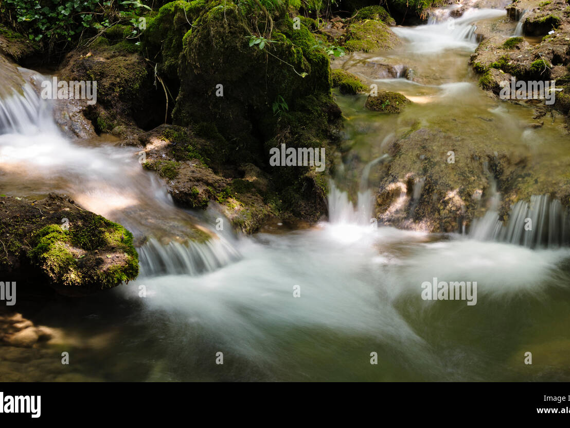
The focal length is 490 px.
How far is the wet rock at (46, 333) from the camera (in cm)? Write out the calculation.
Endpoints: (38, 333), (54, 333)
Real size ≈ 12.8 cm
Size in pixels = 54 − 38 = 16 px
Depth = focal length × real size ÷ size in pixels = 490 × 12.8 ÷ 16 = 392.0 cm
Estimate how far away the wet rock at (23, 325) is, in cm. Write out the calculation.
Endpoints: (14, 327), (32, 321)
Real size ≈ 14.6 cm
Size in pixels = √((32 − 14)² + (327 − 321)²) = 19 px
Depth = focal length × real size ÷ size in pixels = 490 × 14.6 ÷ 19 = 376.5 cm
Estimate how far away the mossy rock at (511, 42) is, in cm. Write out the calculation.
Endpoints: (502, 44), (523, 41)
Real size ≈ 37.3 cm
Size in pixels = √((523 − 502)² + (44 − 41)²) = 21 px
Depth = focal length × real size ÷ size in pixels = 490 × 37.3 ÷ 21 = 870.3 cm
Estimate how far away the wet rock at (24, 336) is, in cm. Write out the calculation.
Endpoints: (6, 342), (38, 330)
Real size ≈ 25.0 cm
Size in pixels = √((38 − 6)² + (342 − 330)²) = 34 px
Depth = focal length × real size ÷ size in pixels = 490 × 25.0 ÷ 34 = 360.3 cm
